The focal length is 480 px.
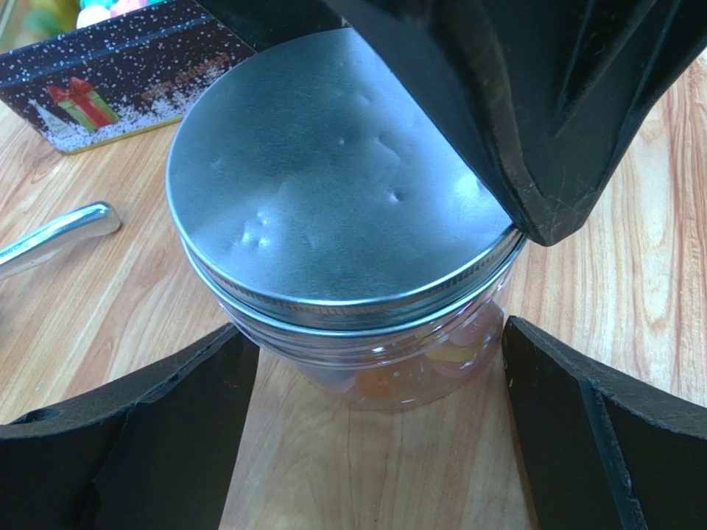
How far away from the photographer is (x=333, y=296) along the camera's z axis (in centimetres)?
8.5

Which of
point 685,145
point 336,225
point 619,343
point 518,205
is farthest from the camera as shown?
point 685,145

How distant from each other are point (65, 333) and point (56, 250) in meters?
0.036

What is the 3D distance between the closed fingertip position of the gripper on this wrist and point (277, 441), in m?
0.049

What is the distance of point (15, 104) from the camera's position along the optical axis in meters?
0.227

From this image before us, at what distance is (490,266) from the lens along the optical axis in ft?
0.294

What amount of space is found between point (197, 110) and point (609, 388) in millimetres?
107

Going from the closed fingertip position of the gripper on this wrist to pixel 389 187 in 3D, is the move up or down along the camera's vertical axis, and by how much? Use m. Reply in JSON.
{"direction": "up", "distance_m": 0.036}

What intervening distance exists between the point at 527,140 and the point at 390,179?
0.038 metres

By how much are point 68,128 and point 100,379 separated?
0.133 m

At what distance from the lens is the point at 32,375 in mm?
191

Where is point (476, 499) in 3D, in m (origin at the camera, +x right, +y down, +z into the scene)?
(0.034, 0.066, 0.131)

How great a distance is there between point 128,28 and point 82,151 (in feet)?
0.258

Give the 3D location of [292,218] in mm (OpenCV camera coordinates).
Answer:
(-12, -9, 95)

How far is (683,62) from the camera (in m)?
0.066

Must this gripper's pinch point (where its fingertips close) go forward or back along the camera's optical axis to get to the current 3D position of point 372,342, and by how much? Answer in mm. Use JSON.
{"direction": "back", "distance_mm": 54}

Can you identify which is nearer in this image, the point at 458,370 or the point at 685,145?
the point at 458,370

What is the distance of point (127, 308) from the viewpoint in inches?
7.73

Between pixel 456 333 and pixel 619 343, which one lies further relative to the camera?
pixel 619 343

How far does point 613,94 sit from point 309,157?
0.192ft

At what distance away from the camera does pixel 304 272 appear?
8.9 cm

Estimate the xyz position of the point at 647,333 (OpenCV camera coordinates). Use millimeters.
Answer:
(90, 21, 140)

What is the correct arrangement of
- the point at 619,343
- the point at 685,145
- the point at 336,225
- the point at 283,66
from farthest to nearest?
the point at 685,145
the point at 619,343
the point at 283,66
the point at 336,225

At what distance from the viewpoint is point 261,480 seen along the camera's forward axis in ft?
0.489

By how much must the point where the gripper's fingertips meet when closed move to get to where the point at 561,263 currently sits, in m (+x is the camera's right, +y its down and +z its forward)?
(0.062, -0.021, 0.010)

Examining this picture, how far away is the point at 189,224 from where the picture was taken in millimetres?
99

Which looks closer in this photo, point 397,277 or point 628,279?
point 397,277
